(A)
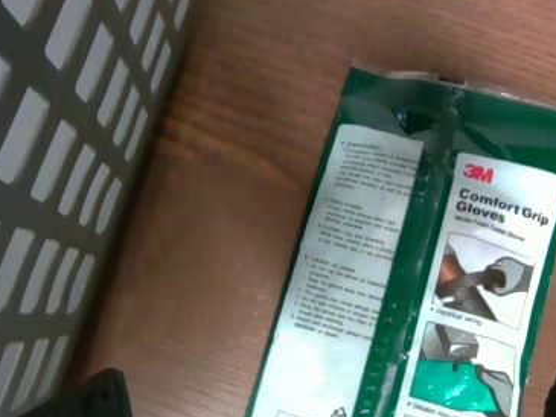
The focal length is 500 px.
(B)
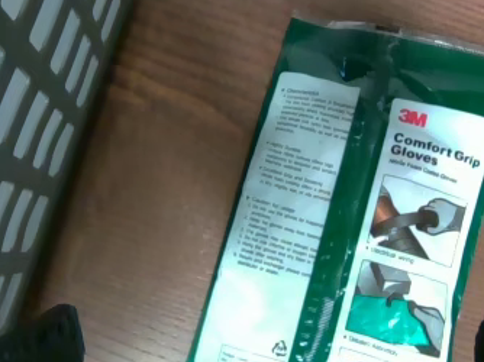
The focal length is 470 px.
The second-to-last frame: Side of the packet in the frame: right.
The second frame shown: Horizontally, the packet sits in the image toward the right.
